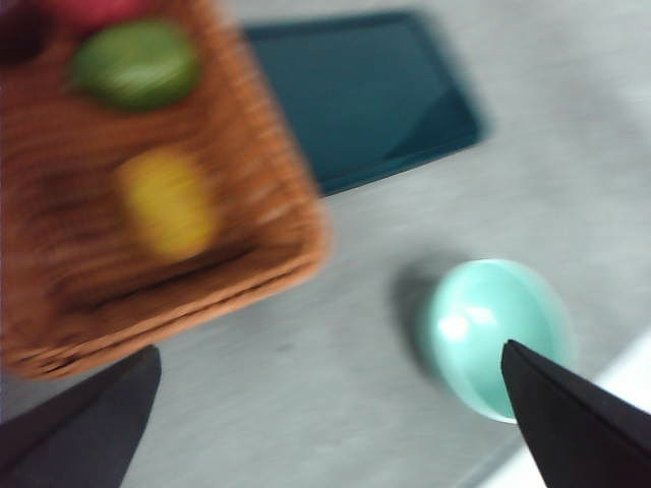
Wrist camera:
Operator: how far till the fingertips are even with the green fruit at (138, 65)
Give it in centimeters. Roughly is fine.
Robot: Estimated 21 centimeters.
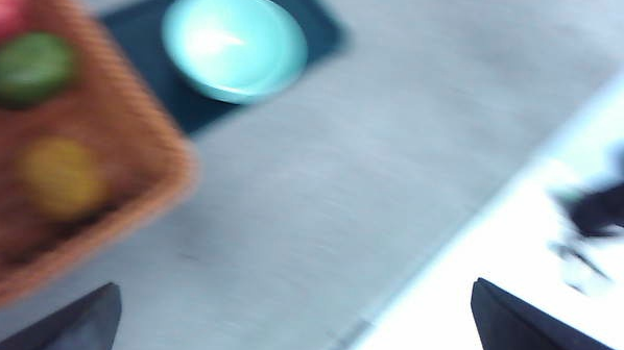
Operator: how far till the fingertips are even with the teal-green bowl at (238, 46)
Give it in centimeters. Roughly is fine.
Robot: Estimated 43 centimeters.
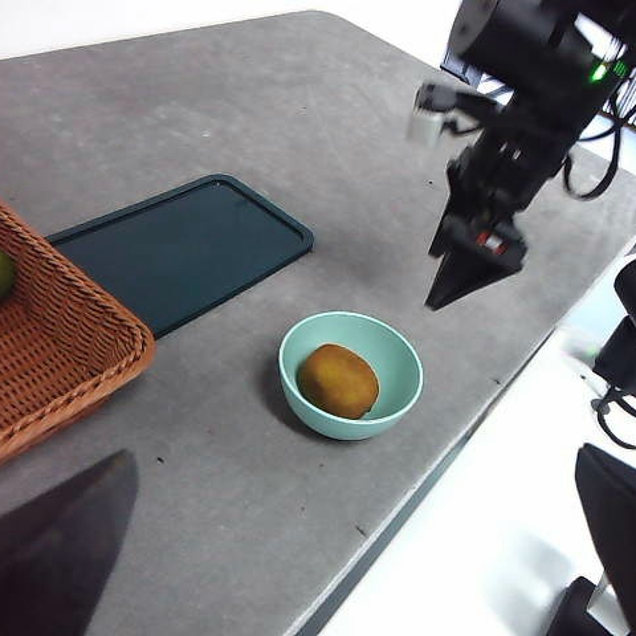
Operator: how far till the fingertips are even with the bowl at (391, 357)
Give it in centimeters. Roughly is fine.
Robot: Estimated 38 centimeters.
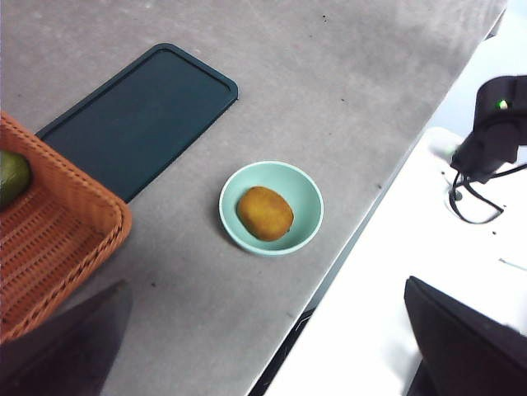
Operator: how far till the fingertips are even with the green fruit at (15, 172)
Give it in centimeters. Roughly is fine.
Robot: Estimated 30 centimeters.
